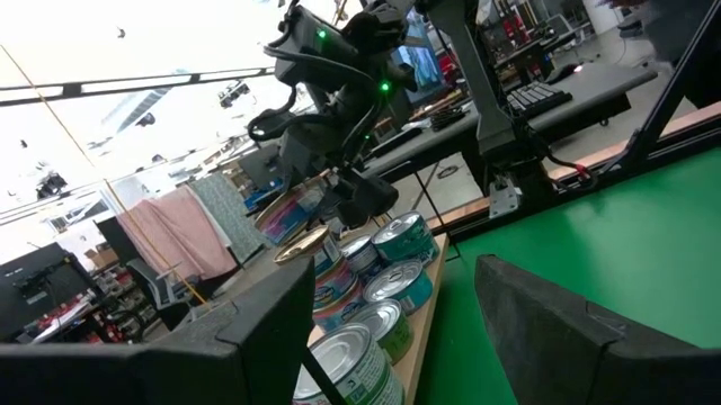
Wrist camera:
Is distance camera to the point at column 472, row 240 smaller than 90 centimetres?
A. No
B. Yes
B
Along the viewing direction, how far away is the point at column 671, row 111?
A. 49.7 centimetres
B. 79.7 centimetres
A
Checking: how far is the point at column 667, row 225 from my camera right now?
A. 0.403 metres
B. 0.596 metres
A
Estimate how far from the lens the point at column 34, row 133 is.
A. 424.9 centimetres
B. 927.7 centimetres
A
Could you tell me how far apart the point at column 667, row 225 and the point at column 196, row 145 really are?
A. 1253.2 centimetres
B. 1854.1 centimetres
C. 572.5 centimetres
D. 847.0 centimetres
C
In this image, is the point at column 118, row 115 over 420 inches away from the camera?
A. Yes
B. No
B
